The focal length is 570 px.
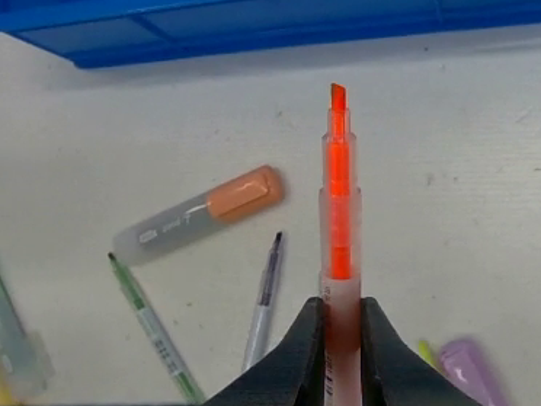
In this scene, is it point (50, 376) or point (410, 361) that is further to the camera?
point (50, 376)

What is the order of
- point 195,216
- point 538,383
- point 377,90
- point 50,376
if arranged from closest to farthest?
point 538,383, point 377,90, point 195,216, point 50,376

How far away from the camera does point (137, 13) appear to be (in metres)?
0.31

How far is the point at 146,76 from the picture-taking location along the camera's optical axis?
397 mm

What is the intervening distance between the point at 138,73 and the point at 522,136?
0.819 ft

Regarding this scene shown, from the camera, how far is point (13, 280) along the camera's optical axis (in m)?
0.42

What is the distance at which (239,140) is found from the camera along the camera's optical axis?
1.208 feet

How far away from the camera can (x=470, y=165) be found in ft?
1.03

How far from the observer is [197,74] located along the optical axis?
38.3 centimetres

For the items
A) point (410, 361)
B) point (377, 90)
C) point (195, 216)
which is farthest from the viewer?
point (195, 216)

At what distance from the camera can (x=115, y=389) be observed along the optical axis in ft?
1.27

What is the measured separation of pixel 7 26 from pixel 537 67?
0.29 m

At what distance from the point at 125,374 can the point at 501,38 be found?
0.31 meters

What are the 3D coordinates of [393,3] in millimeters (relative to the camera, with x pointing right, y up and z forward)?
(64, 103, 296)

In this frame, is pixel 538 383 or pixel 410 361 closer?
pixel 410 361

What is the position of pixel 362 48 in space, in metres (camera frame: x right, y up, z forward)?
(0.056, 0.092, 0.343)

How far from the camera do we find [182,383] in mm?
365

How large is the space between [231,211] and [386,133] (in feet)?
0.34

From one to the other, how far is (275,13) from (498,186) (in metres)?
0.15

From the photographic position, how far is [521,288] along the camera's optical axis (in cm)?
29.8

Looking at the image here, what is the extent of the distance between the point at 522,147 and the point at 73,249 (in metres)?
0.30

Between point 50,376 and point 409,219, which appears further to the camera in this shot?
point 50,376

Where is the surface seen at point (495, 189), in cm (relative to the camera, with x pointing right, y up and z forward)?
(12.6, 0.8, 30.8)
